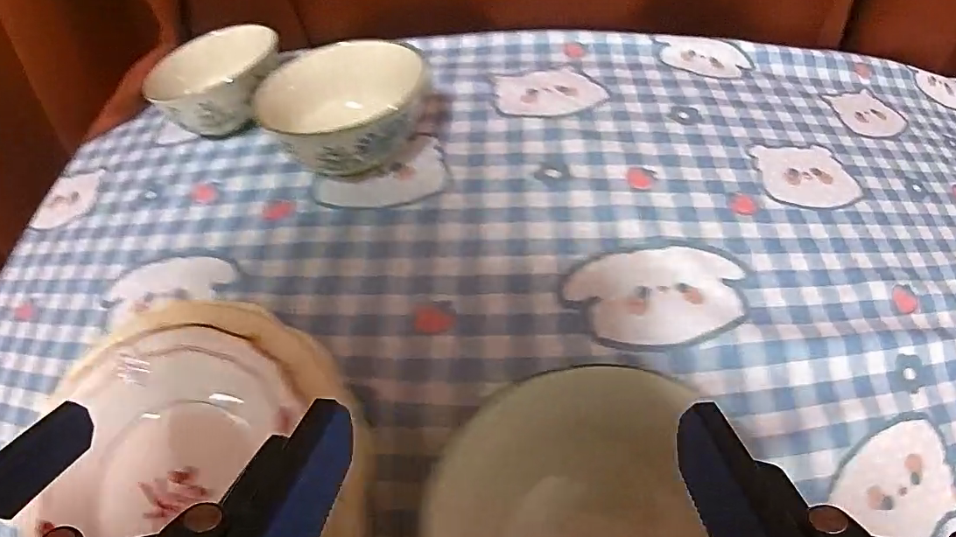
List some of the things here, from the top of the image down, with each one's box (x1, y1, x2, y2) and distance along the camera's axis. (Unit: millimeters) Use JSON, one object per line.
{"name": "small floral bowl", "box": [142, 24, 280, 136], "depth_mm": 424}
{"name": "small floral bowl", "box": [254, 40, 429, 177], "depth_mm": 383}

